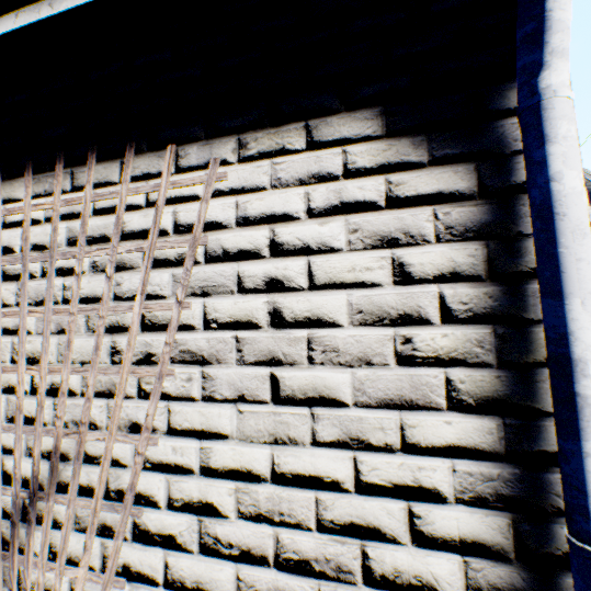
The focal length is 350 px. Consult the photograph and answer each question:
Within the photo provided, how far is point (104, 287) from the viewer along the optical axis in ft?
4.32

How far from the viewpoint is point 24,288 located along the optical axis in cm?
144

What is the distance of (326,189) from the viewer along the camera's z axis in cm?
113

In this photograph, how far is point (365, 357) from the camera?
3.41 ft

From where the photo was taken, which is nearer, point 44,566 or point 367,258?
point 367,258

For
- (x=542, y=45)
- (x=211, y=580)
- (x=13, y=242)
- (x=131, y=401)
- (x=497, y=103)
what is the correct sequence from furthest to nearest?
(x=13, y=242) → (x=131, y=401) → (x=211, y=580) → (x=497, y=103) → (x=542, y=45)

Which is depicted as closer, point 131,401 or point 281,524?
point 281,524

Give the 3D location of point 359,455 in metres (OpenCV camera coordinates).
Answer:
(0.18, 0.45, 1.02)

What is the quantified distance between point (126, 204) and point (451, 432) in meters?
1.36

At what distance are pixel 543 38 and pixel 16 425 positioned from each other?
2.09 metres

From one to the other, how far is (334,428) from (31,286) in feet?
4.47

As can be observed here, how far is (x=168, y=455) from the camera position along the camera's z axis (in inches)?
47.2

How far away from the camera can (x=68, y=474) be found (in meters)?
1.31

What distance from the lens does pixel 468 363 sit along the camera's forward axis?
957mm

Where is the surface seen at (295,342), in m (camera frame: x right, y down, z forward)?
(0.00, 0.15, 1.11)

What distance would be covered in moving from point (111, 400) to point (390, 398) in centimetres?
99

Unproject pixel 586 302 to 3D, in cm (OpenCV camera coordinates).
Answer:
(65, 1, 78)

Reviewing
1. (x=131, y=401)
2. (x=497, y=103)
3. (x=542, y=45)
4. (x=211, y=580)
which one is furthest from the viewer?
(x=131, y=401)

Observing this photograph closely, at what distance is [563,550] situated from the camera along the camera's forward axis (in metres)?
0.86

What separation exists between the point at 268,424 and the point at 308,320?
0.35 metres

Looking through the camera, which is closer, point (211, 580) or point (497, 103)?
point (497, 103)

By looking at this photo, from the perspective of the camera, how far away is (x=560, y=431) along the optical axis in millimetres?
804

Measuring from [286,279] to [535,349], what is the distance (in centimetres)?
71
